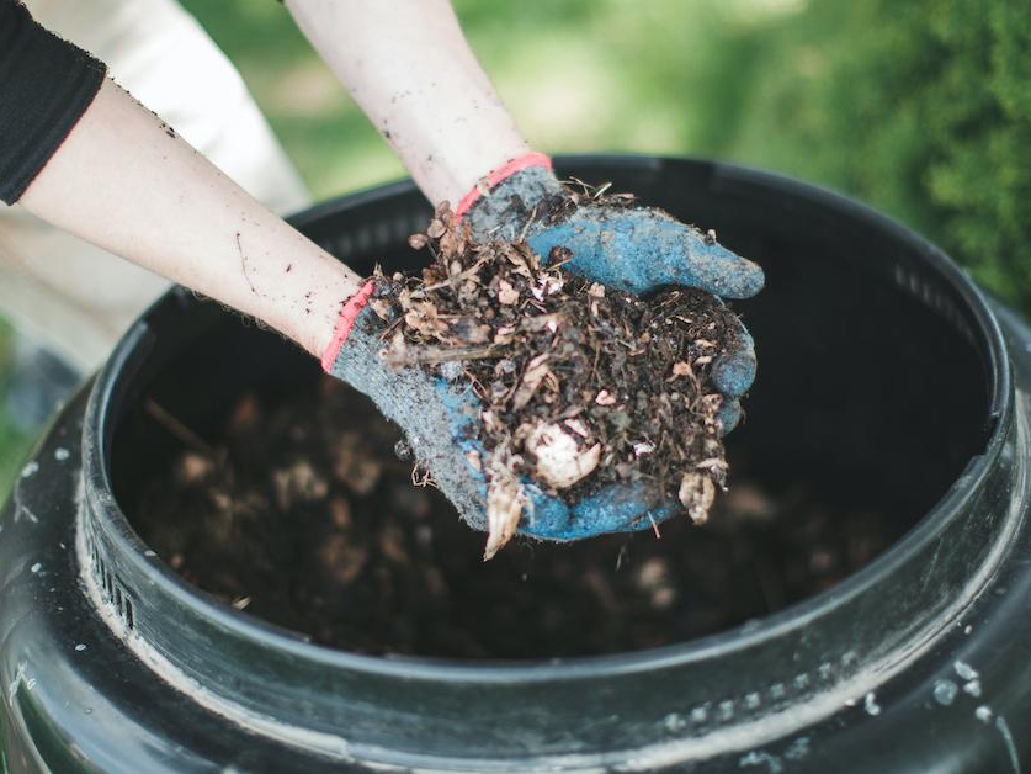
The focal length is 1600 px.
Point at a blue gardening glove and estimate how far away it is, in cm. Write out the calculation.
Pixel: (460, 451)
Edge pixels: (330, 345), (637, 529)
Apparent span = sqrt((637 - 330)^2 + (529 - 345)^2) = 358 px
Actual span: about 19.4 cm
Depth = focal length * actual span / apparent span = 1600 * 19.4 / 358 = 86.7 cm
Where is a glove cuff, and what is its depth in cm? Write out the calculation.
Pixel: (497, 179)
Edge pixels: (455, 211), (541, 153)
Apparent span = sqrt((541 - 455)^2 + (211 - 153)^2) = 104 px
Actual span: about 6.3 cm
Depth = focal length * actual span / apparent span = 1600 * 6.3 / 104 = 96.9 cm
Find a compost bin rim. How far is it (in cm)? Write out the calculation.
Pixel: (621, 658)
Edge pixels: (111, 547), (1005, 399)
Apparent span = sqrt((1005 - 111)^2 + (547 - 399)^2) = 906 px
Actual span: about 43.8 cm
Depth = focal length * actual span / apparent span = 1600 * 43.8 / 906 = 77.4 cm
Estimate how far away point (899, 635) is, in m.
0.774
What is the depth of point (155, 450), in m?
1.040
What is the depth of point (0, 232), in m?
1.174
